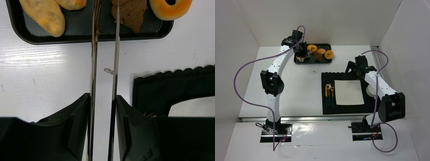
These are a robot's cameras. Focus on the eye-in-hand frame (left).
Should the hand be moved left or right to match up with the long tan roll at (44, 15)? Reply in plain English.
Relative to the end effector, the long tan roll at (44, 15) falls on the left.
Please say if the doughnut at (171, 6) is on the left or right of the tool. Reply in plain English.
With the gripper as reference, the doughnut at (171, 6) sits to the right.
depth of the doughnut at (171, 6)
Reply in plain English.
The camera's distance to the doughnut at (171, 6) comes out to 0.271 metres.
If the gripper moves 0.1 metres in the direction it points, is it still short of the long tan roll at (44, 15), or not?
yes
